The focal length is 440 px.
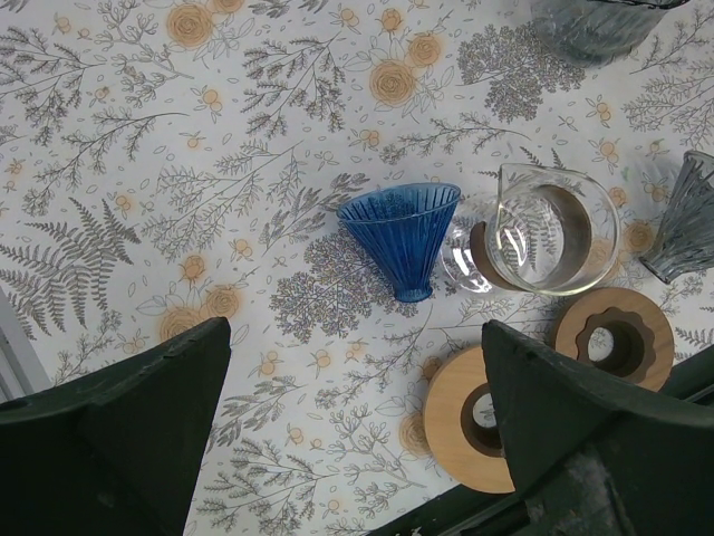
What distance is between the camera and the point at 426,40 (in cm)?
37.9

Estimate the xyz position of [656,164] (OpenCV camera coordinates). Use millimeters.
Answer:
(265, -95, 382)

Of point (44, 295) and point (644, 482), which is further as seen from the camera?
point (44, 295)

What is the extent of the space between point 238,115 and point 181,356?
1.029ft

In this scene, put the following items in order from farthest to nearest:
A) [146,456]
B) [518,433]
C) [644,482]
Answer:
[518,433]
[146,456]
[644,482]

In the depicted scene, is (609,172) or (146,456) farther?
(609,172)

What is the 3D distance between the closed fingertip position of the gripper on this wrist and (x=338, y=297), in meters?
0.224

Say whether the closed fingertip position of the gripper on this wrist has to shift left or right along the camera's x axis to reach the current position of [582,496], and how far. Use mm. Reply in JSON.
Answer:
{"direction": "right", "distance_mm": 45}

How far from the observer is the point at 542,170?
25.9cm

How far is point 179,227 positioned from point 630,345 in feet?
1.296

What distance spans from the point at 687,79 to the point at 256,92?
383mm

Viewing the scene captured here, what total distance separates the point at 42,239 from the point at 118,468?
370 millimetres

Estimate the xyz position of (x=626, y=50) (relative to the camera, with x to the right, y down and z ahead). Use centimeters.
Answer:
(23.1, -19.1, 37.1)

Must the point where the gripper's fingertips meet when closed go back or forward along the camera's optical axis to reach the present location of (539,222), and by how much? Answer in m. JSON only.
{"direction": "forward", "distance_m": 0.137}

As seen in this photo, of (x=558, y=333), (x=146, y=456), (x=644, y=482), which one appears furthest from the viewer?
(x=558, y=333)

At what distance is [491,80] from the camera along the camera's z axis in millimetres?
380

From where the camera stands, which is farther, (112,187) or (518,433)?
(112,187)

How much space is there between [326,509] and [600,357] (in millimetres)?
272

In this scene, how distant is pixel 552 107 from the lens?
0.381 m

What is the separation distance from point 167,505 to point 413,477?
0.310 metres

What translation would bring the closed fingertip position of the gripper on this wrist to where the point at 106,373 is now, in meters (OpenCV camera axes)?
(-0.053, 0.003, -0.056)

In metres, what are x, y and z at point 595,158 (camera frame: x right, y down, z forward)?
(0.209, -0.101, 0.381)

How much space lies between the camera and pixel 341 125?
14.79 inches

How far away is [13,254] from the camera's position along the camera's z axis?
0.367m

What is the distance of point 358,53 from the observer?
1.237 feet

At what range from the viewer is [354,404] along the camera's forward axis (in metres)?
0.372

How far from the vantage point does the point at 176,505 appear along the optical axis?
0.107 m
